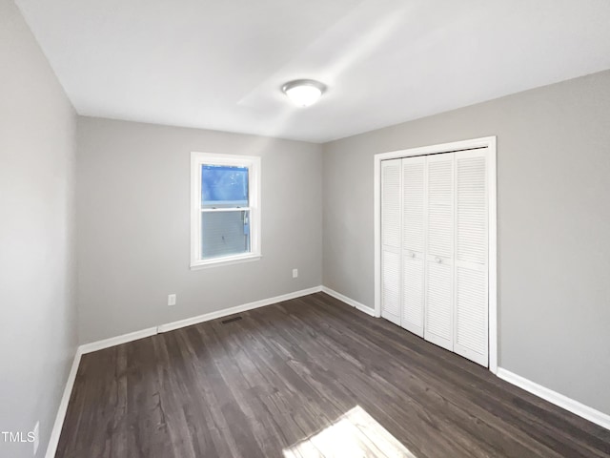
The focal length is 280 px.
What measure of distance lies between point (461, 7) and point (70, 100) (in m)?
2.94

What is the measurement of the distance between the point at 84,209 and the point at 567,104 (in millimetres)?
4279

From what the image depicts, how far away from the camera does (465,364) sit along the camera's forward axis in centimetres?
267

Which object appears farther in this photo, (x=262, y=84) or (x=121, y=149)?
(x=121, y=149)

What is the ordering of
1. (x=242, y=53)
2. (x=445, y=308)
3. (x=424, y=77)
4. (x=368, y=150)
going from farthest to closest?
(x=368, y=150) > (x=445, y=308) > (x=424, y=77) > (x=242, y=53)

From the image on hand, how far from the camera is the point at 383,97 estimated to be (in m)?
2.43

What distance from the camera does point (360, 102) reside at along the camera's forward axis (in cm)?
255

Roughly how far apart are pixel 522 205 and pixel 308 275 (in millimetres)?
2978

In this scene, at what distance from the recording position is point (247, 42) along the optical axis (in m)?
1.56

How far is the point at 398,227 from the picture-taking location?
3.39 m

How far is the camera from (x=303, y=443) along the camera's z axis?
1818 millimetres

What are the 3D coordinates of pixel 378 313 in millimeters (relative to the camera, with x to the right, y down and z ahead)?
(974, 1112, 3699)

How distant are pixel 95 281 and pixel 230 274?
146 cm

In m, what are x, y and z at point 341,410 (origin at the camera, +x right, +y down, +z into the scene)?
(0.27, 1.36, 2.10)

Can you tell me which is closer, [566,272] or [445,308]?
[566,272]

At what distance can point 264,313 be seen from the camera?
12.6ft

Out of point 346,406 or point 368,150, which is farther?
point 368,150

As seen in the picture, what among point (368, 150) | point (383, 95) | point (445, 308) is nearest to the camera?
point (383, 95)

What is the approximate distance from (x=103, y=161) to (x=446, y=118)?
11.6 ft

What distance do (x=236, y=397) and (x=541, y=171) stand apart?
3.00 meters

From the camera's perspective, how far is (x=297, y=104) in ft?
7.84

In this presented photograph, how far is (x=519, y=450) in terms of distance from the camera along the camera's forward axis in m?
1.75

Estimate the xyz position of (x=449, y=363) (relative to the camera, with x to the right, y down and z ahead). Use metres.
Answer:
(1.39, 1.29, 2.70)
